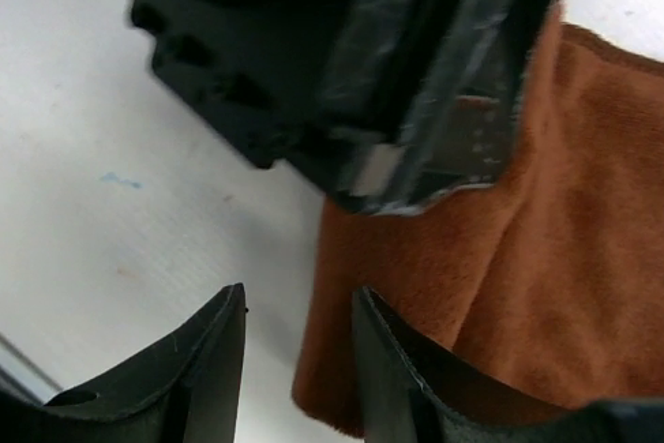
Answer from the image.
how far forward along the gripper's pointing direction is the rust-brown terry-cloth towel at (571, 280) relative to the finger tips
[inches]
I'd say 1.4 inches.

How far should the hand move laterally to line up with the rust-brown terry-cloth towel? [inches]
Close to 4.1 inches right.

